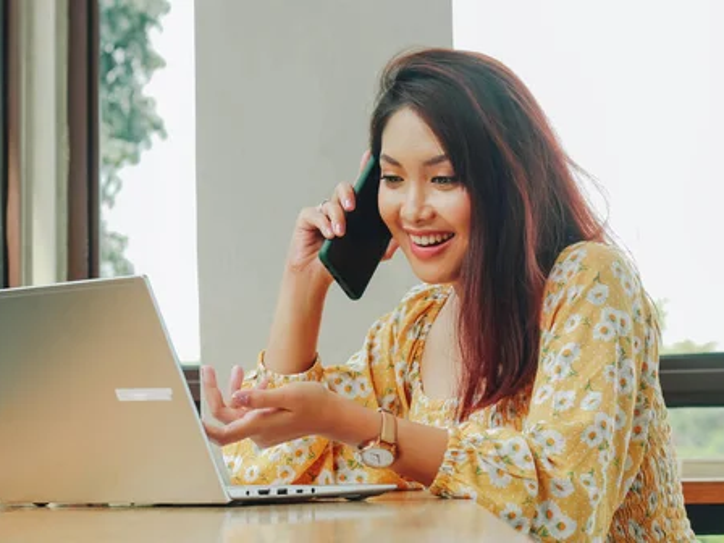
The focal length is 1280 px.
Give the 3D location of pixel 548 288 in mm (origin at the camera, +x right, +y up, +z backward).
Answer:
(235, -21, -1621)

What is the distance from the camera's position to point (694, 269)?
318 centimetres

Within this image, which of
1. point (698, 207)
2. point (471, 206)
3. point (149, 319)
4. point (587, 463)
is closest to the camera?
point (149, 319)

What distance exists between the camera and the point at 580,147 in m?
3.18

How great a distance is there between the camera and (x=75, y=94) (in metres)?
3.18

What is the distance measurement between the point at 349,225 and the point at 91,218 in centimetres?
147

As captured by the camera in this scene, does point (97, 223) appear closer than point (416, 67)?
No

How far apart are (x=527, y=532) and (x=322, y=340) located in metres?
1.49

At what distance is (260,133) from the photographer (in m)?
2.94

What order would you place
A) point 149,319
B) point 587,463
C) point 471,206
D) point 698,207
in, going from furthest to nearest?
1. point 698,207
2. point 471,206
3. point 587,463
4. point 149,319

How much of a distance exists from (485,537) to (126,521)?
37 cm

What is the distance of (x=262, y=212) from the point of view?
2922 millimetres

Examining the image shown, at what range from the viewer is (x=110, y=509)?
4.13 ft

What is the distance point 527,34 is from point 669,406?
98 centimetres

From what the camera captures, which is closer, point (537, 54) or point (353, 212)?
point (353, 212)

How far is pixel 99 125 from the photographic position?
3.21m

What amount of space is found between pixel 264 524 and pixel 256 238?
6.26ft

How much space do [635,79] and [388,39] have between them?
0.68m

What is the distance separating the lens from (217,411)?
1382 mm

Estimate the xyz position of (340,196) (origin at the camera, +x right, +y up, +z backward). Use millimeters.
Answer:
(-32, 109, -1858)

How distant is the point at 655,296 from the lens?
125 inches

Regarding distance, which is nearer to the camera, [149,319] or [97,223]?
[149,319]

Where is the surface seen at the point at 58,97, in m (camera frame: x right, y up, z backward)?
(-0.75, 0.43, -3.16)
